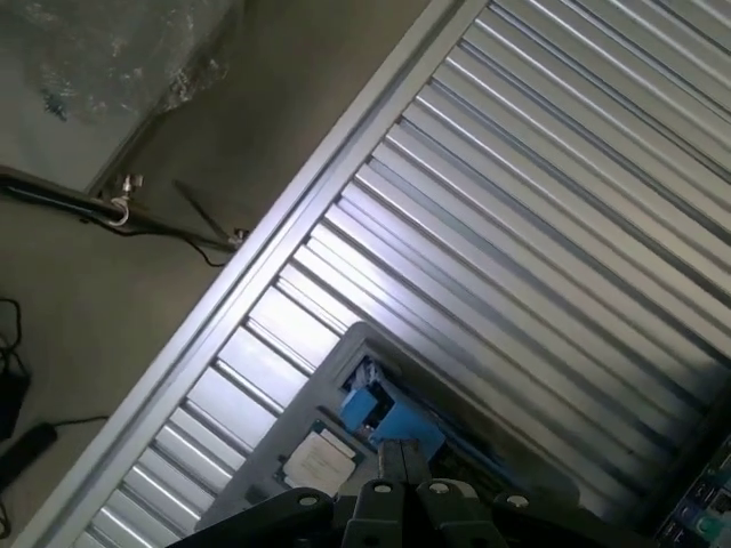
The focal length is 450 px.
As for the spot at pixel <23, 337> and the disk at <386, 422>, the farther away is the spot at pixel <23, 337>.
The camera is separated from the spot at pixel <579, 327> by 34cm.
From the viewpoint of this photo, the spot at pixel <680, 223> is 35cm away.
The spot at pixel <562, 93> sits 36cm from the camera.
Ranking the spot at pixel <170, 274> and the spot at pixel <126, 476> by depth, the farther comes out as the spot at pixel <170, 274>.
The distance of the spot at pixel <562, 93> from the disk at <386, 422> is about 31cm.
